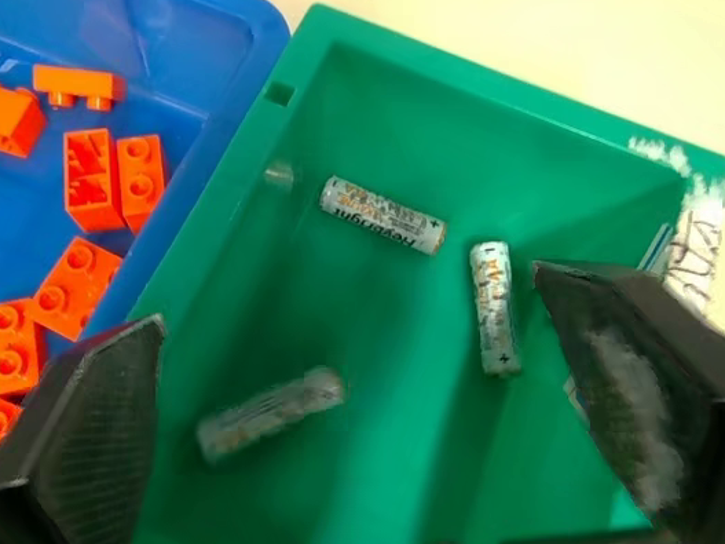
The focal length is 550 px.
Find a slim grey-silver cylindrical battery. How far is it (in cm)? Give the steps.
Pixel: (345, 200)
Opposite edges: (322, 190), (441, 240)
Size in the image = √((441 - 322)² + (240 - 190)²) = 129 px
Physical size ≈ 4.9 cm
Distance = focal length · physical size / size in the image = 550 · 4.9 / 129 = 20.9 cm
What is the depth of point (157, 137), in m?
0.207
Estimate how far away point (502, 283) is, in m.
0.200
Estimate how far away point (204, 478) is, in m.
0.182
